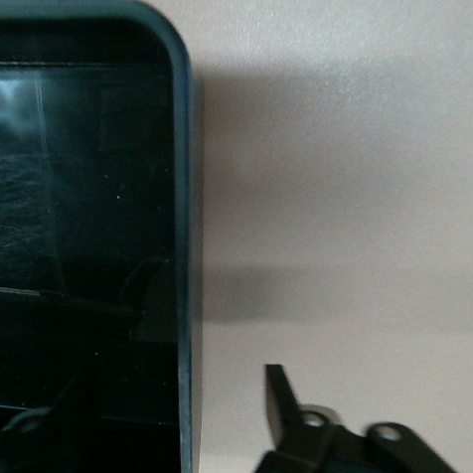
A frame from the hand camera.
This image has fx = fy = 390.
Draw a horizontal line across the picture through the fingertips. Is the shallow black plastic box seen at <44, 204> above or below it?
above
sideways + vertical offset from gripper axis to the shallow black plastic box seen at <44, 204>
left by 76 mm / up by 74 mm
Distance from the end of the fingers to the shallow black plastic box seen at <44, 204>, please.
118 mm
